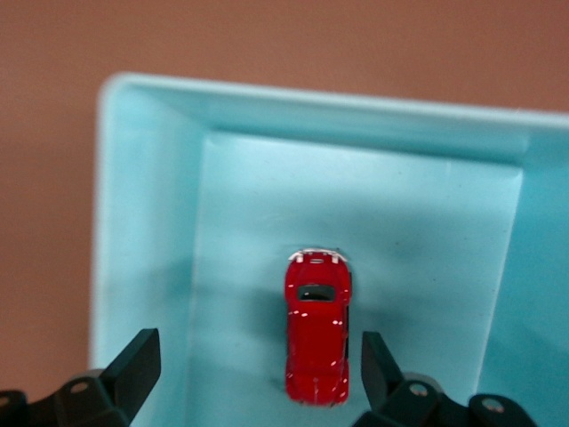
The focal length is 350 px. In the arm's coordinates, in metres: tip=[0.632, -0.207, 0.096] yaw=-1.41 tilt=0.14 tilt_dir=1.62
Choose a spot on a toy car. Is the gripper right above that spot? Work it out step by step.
Toy car: pixel (318, 277)
Going straight down, the gripper lands at: (282, 296)
Gap right in the picture ≈ 0.023 m
Gap up in the picture ≈ 0.011 m
Picture right, in the arm's axes = (cos(yaw), sin(yaw)) = (cos(-1.41), sin(-1.41)) = (0.160, -0.987)
Picture up, in the arm's axes = (-sin(yaw), cos(yaw)) = (0.987, 0.160)
Move = gap right × picture right + gap up × picture up = 0.023 × (0.160, -0.987) + 0.011 × (0.987, 0.160) = (0.015, -0.021) m
New position = tip + move = (0.632, -0.207) + (0.015, -0.021) = (0.647, -0.228) m
Length of the move = √(0.015² + (-0.021)²) = 0.026 m
Lined up (within 0.02 m)? 0.026 ≥ 0.02, so no
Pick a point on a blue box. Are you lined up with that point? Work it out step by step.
Blue box: pixel (441, 200)
Going straight down, the gripper lands at: (282, 296)
Gap right in the picture ≈ 0.107 m
Gap up in the picture ≈ 0.060 m
Picture right, in the arm's axes = (cos(yaw), sin(yaw)) = (cos(-1.41), sin(-1.41)) = (0.160, -0.987)
Picture up, in the arm's axes = (-sin(yaw), cos(yaw)) = (0.987, 0.160)
Move = gap right × picture right + gap up × picture up = 0.107 × (0.160, -0.987) + 0.060 × (0.987, 0.160) = (0.076, -0.096) m
New position = tip + move = (0.632, -0.207) + (0.076, -0.096) = (0.708, -0.303) m
Length of the move = √(0.076² + (-0.096)²) = 0.122 m
Lined up (within 0.02 m)? 0.122 ≥ 0.02, so no
